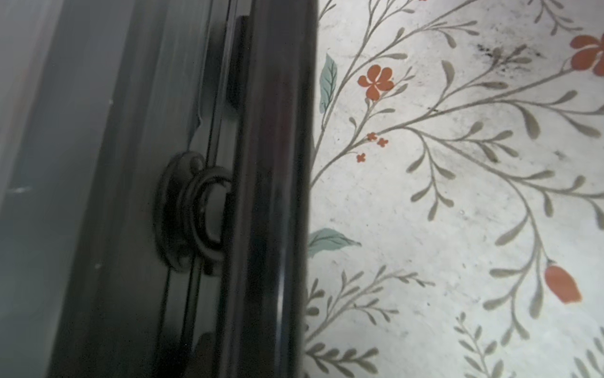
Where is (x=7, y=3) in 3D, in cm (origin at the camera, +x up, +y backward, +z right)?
(4.6, -7.0, -7.7)

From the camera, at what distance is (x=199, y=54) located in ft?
0.26

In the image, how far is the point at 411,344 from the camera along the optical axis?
0.12m

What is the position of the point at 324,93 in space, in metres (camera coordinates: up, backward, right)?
(0.042, -0.152, 0.009)

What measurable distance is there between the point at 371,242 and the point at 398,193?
2.1cm

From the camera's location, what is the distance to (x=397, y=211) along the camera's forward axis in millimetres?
132

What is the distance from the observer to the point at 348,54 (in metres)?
0.15

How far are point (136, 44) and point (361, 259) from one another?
10.5 centimetres

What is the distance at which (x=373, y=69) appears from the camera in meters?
0.15

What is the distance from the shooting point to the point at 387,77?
0.476 feet

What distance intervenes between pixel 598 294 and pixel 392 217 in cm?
5.9

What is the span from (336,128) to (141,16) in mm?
97

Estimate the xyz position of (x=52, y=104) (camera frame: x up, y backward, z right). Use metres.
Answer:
(0.015, -0.055, -0.049)

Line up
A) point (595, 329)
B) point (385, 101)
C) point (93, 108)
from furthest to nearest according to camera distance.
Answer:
point (385, 101)
point (595, 329)
point (93, 108)

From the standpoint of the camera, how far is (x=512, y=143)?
0.417 ft

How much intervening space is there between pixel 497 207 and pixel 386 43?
3.05 inches

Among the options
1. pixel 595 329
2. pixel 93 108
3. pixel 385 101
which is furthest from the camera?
pixel 385 101

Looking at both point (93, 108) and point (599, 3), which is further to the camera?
point (599, 3)

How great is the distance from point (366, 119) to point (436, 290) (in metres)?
0.07

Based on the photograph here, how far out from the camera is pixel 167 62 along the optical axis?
6.9 cm

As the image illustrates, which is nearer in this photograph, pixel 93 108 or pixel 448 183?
pixel 93 108

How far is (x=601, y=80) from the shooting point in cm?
12.4

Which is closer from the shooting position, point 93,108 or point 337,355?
point 93,108
